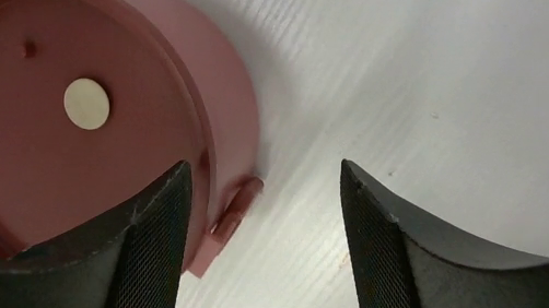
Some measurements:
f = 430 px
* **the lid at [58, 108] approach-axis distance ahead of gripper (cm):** 4
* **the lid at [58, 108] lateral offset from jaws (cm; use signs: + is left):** 9
